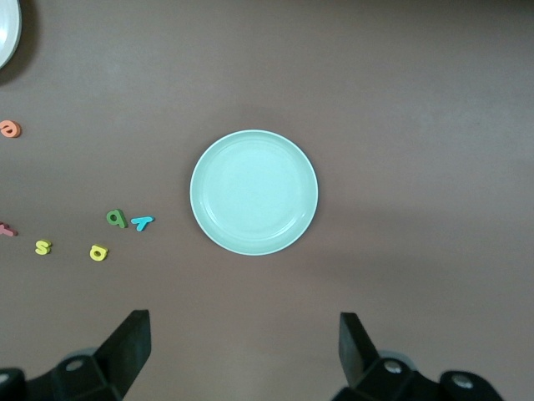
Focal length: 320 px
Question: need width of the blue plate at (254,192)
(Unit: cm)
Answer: About 19.7cm

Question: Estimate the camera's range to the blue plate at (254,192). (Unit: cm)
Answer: About 52.0cm

